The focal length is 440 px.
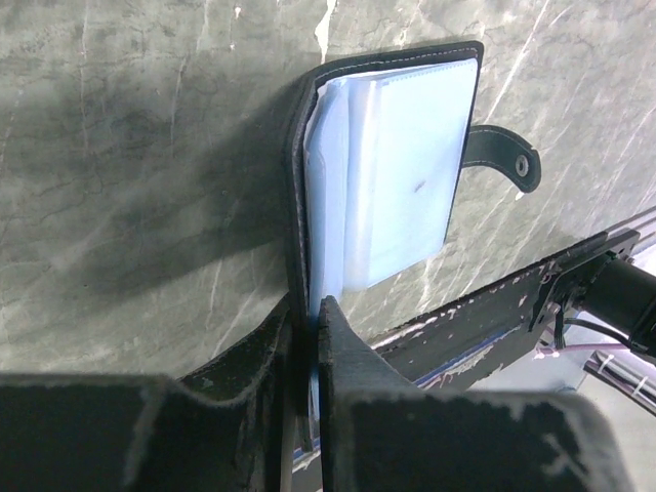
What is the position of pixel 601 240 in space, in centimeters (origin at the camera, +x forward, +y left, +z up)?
(44.2, -27.5, 0.6)

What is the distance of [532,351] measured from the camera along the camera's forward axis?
47.3cm

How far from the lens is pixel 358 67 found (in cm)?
15.4

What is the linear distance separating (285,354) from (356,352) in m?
0.015

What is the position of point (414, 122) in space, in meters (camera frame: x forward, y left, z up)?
(0.175, -0.034, 0.049)

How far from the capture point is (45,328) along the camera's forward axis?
13.3 cm

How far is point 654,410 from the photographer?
670 millimetres

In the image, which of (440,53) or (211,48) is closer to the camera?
(211,48)

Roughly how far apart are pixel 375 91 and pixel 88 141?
93 mm

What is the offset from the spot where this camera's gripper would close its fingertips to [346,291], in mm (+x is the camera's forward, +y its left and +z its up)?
(63, -15, -3)

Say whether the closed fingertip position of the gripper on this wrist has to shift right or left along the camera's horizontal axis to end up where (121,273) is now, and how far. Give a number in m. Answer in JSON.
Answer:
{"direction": "left", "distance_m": 0.060}

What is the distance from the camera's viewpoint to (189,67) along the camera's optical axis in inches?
4.85

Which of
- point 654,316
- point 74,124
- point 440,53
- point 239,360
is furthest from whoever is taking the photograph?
point 654,316

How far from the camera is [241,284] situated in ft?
0.571

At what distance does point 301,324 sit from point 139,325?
0.064 metres

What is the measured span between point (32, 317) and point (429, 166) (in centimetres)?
15.6

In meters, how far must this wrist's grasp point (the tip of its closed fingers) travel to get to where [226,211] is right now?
0.043

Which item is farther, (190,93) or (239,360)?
(190,93)

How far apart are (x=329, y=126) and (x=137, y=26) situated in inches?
2.35

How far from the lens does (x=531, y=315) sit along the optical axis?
40.7 centimetres

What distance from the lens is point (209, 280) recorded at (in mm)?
163

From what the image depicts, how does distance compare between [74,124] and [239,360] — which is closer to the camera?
[239,360]

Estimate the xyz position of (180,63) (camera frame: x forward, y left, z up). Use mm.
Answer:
(121, 40, 50)

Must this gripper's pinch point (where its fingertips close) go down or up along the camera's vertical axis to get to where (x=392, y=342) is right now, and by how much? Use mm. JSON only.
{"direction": "down", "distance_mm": 41}

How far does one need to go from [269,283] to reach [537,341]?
1.253 ft

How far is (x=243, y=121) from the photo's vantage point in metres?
0.141

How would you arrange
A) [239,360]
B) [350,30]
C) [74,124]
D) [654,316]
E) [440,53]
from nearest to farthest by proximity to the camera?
[239,360] < [74,124] < [350,30] < [440,53] < [654,316]
